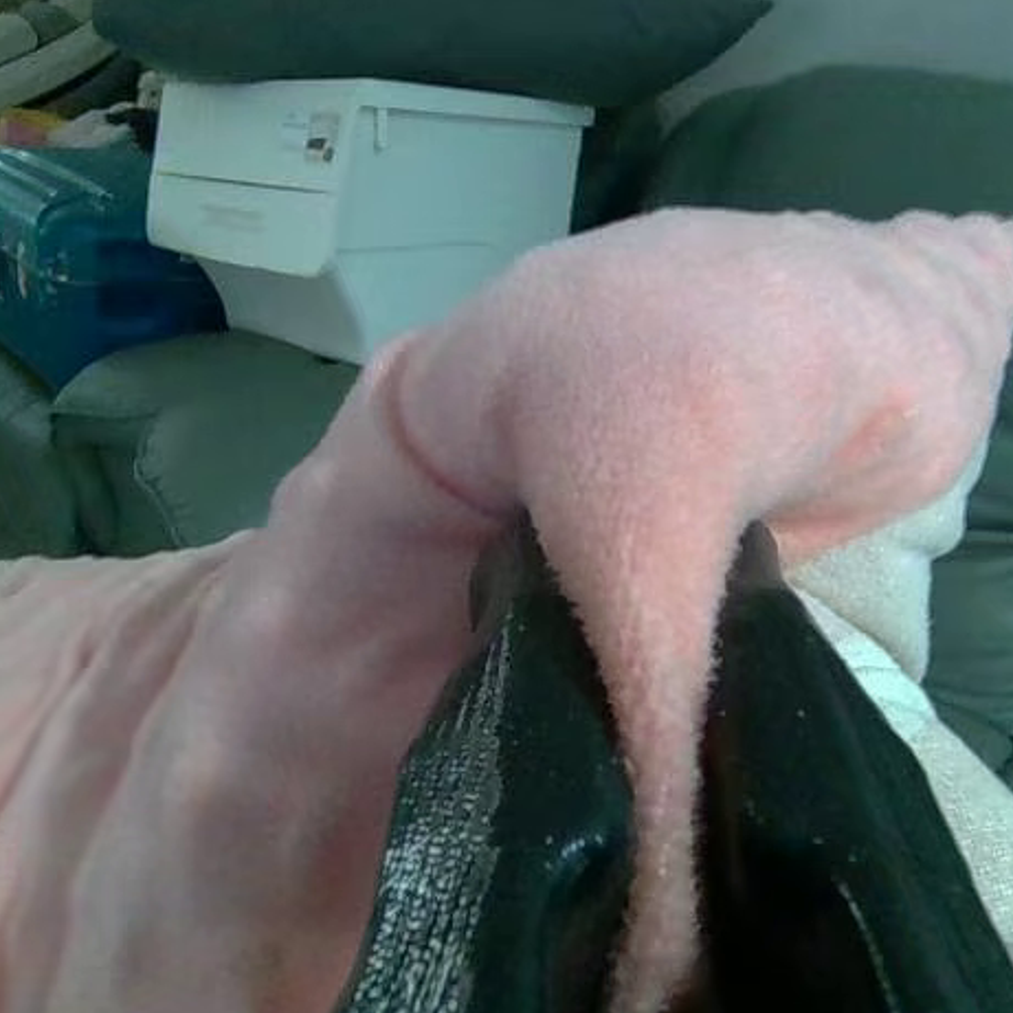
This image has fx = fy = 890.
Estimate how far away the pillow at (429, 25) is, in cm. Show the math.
Physical size ~ 65.5 cm
Endpoints: (97, 3), (731, 45)
Apparent size = sqrt((731 - 97)**2 + (45 - 3)**2) = 635 px
Depth = focal length * physical size / apparent size = 890 * 65.5 / 635 = 91.8 cm
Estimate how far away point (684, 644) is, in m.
0.064
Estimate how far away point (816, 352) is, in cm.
8.4
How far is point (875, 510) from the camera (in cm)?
11.1
